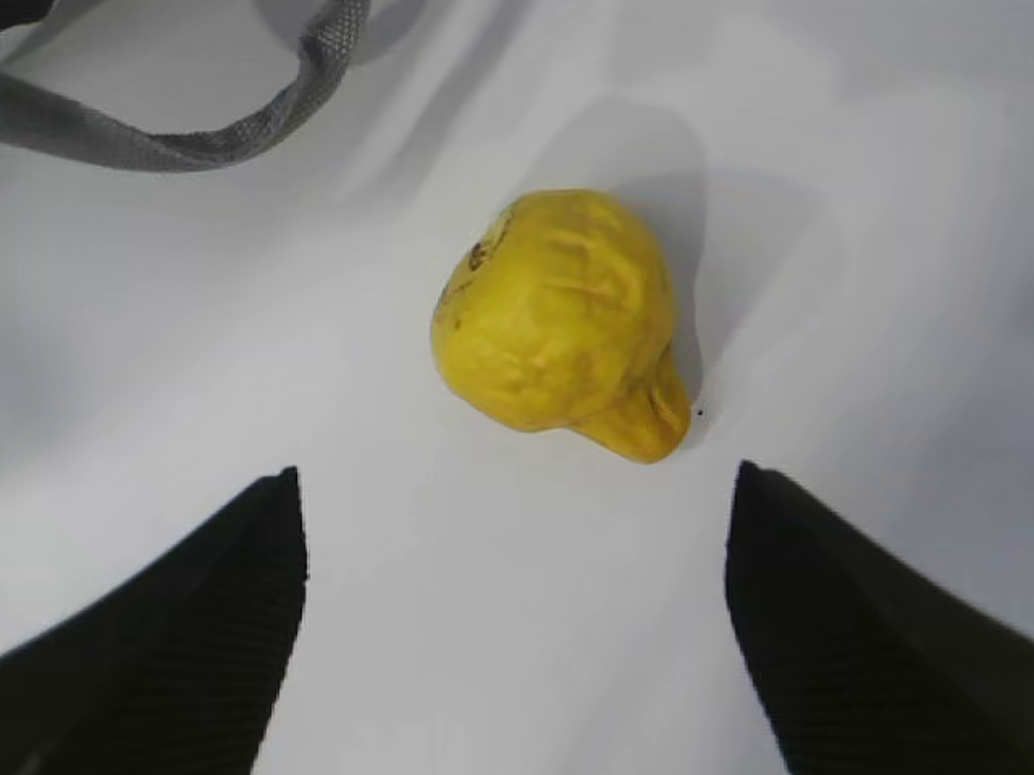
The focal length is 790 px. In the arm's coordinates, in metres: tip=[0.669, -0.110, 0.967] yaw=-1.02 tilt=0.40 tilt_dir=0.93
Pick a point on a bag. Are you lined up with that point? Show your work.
Bag: pixel (44, 121)
Going straight down, the gripper lands at: (563, 428)
Gap right in the image ≈ -0.126 m
Gap up in the image ≈ 0.080 m
Image right, in the arm's axes = (cos(yaw), sin(yaw)) = (cos(-1.02), sin(-1.02)) = (0.523, -0.852)
Image up, in the arm's axes = (-sin(yaw), cos(yaw)) = (0.852, 0.523)
Move = gap right × image right + gap up × image up = -0.126 × (0.523, -0.852) + 0.080 × (0.852, 0.523) = (0.002, 0.149) m
Goal = tip + move = (0.669, -0.110) + (0.002, 0.149) = (0.671, 0.039) m
Distance to move = √(0.002² + 0.149²) = 0.149 m
Lined up (within 0.02 m)? 0.149 ≥ 0.02, so no
